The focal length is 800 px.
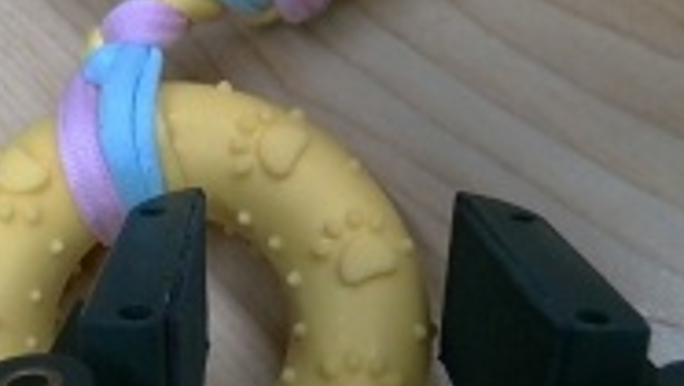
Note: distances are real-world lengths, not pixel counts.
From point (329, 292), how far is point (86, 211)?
3.1 centimetres

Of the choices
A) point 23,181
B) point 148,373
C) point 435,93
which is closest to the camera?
point 148,373

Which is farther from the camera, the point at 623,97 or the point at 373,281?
the point at 623,97

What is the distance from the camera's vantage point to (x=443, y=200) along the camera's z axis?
4.98 inches

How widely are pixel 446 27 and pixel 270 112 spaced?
2.05 inches

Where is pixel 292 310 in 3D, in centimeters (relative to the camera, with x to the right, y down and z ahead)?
(-0.6, 1.5, 9.9)

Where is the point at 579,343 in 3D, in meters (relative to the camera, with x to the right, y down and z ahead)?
(0.020, 0.013, 0.071)

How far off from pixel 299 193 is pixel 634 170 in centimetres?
6.4

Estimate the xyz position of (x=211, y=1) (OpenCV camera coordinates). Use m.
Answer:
(-0.017, -0.025, 0.105)

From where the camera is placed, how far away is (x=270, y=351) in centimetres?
11.6

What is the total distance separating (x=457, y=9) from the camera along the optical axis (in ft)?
0.452

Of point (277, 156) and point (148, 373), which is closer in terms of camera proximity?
point (148, 373)

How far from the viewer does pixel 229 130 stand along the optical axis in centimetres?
9.2

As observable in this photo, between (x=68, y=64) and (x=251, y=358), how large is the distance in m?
0.058

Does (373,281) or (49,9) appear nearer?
(373,281)

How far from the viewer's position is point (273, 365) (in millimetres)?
115

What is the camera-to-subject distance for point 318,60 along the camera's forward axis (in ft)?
0.436

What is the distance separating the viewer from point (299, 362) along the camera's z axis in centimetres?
10.2

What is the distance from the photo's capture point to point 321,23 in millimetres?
135

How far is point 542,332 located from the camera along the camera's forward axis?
0.244 ft

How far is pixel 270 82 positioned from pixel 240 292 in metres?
0.035

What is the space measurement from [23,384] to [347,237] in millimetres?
41

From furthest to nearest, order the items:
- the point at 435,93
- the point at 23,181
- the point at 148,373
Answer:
the point at 435,93
the point at 23,181
the point at 148,373
